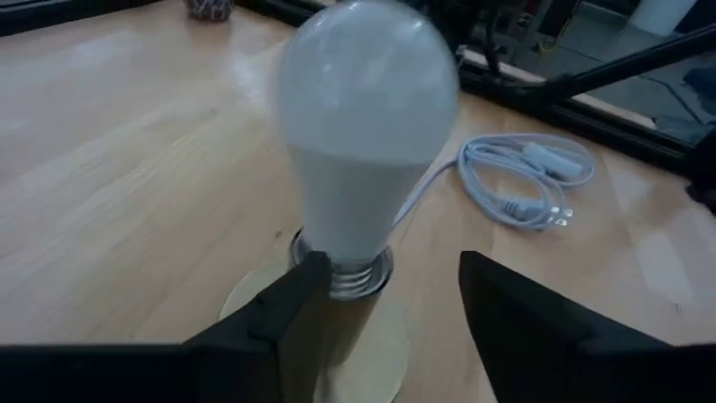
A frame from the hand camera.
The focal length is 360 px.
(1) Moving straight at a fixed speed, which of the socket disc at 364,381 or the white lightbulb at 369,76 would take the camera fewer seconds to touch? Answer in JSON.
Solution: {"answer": "the white lightbulb"}
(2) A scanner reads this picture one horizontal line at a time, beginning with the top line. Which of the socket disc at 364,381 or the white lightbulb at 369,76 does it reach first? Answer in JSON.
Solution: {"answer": "the white lightbulb"}
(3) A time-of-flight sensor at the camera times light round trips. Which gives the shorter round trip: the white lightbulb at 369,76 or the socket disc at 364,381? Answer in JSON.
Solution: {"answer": "the white lightbulb"}
